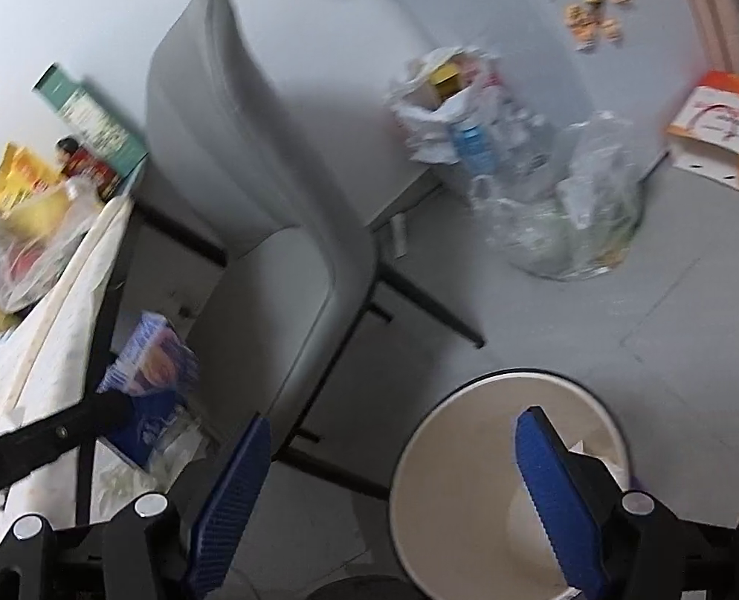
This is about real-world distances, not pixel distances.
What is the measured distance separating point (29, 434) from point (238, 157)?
0.749 meters

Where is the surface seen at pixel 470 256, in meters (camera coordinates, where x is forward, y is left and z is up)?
(1.157, -0.261, 0.111)

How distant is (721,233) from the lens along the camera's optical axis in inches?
28.16

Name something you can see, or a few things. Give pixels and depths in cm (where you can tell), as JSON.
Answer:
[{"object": "bin", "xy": [443, 500], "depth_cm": 47.9}, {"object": "white face mask", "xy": [604, 466]}]

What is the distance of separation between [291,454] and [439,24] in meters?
1.018

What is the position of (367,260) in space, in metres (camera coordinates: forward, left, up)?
(0.705, 0.003, 0.061)

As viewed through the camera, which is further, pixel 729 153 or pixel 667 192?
pixel 667 192

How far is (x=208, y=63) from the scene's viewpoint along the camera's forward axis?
1.664 feet

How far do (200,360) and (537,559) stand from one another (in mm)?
679

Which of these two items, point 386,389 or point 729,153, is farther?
point 386,389

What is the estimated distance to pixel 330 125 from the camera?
116.9cm

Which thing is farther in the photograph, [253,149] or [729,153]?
[729,153]

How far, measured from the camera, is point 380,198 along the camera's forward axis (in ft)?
4.383

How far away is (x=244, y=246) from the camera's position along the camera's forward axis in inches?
37.86

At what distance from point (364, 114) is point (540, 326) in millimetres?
726

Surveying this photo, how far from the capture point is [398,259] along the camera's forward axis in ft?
4.388

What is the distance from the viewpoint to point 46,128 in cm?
90.9

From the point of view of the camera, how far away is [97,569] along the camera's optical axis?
0.209 feet
